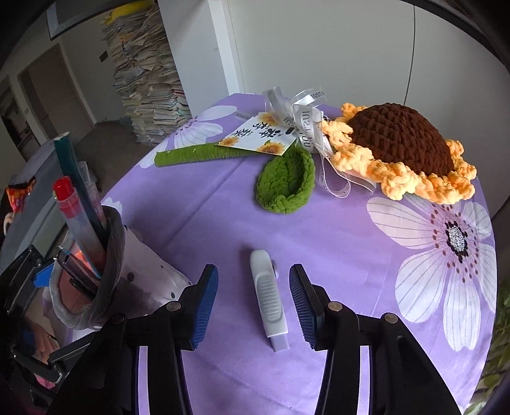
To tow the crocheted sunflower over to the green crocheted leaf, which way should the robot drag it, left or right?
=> Left.
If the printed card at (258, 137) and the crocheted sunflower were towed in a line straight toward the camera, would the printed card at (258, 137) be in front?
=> No.
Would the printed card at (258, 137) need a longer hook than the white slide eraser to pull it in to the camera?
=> Yes.
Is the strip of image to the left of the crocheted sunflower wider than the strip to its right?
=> Yes.
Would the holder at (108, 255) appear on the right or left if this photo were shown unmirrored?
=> Left.
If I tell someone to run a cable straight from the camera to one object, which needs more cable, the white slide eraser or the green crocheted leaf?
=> The green crocheted leaf.
